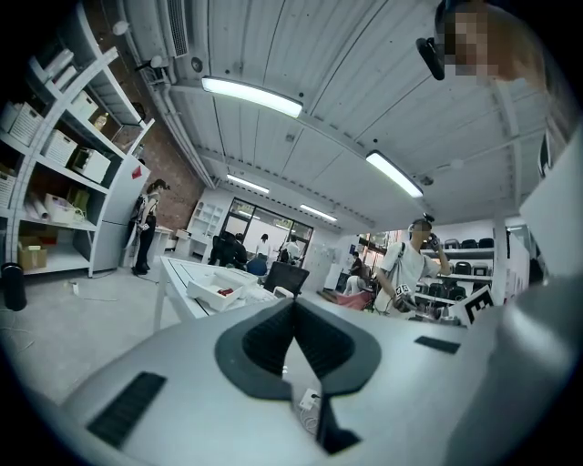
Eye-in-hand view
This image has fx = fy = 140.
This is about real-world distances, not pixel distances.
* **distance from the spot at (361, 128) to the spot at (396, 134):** 0.48 m
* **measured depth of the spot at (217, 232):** 4.18 m
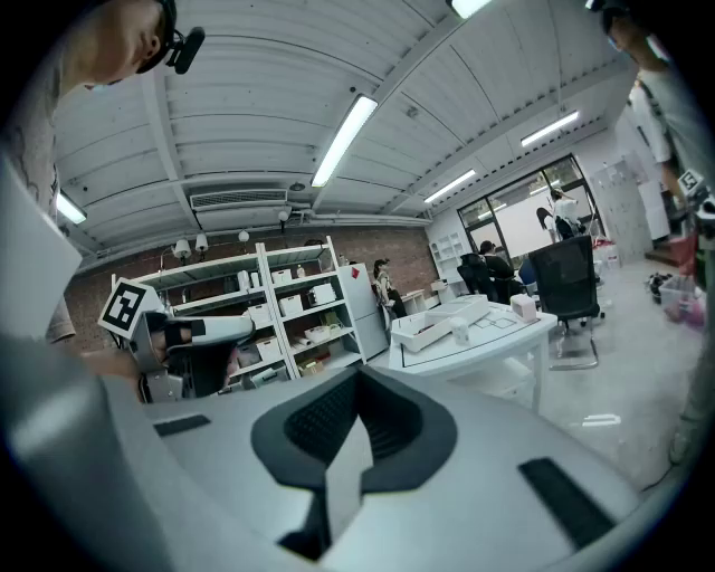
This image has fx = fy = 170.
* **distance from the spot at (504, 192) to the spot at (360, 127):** 4.11 m
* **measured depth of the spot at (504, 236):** 3.41 m
